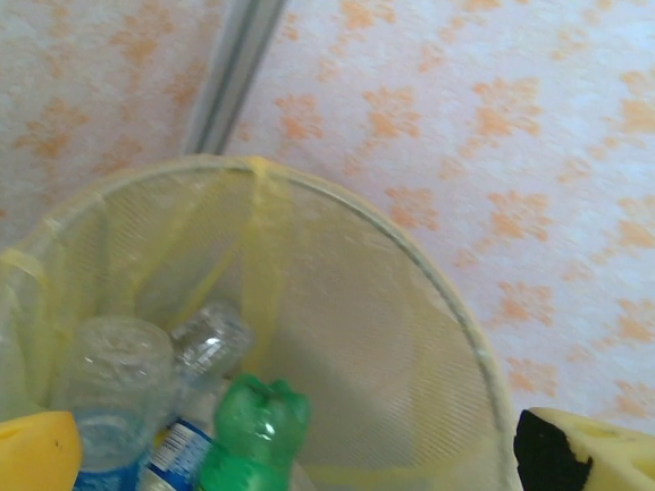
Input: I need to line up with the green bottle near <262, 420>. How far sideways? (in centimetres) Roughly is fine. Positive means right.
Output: -2
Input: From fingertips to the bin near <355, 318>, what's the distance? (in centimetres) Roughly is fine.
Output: 25
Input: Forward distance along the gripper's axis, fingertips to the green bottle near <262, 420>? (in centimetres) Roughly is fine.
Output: 13
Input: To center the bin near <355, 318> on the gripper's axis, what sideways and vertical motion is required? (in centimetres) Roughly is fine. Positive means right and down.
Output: 5, 11
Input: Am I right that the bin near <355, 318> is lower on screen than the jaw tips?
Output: no
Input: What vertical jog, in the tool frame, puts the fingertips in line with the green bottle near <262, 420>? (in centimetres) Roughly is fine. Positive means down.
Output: 13
